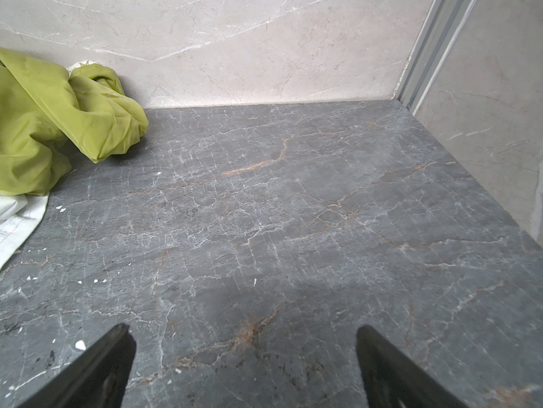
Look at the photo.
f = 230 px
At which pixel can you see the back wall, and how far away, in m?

(250, 53), 0.37 m

